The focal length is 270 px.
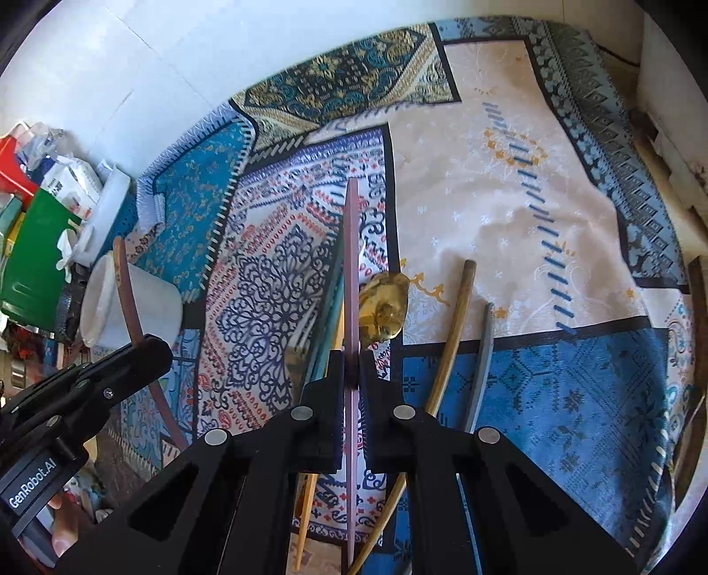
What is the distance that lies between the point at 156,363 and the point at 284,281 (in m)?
0.115

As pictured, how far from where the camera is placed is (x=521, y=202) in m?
0.148

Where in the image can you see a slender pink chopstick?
(350,264)

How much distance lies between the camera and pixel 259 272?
0.218 metres

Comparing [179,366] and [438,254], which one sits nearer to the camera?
[438,254]

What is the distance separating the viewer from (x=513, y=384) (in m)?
0.122

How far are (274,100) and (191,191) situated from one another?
0.560ft

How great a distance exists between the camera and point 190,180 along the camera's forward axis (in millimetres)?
337

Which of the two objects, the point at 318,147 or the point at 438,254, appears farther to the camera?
the point at 318,147

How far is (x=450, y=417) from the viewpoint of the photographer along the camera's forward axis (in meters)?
0.131

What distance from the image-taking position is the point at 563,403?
10.6 cm

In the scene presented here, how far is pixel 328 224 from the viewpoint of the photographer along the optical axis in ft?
0.666

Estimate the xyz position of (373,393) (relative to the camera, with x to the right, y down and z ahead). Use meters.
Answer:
(0.009, 0.035, 0.090)

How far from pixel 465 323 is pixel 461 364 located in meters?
0.023

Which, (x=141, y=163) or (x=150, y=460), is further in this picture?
(x=141, y=163)

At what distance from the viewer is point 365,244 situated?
181 mm

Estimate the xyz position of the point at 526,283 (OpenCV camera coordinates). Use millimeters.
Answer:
(106, -5, 135)

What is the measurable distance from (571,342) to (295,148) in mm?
291
